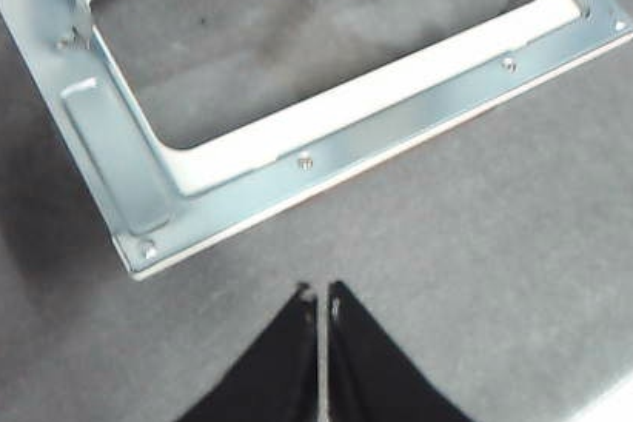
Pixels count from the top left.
Query: For alignment with the oven, would you move the gripper left or right?
Result: Left.
Query: Distance from the jaw tips to the oven along the approach axis? Round it.
Result: Around 26 cm.
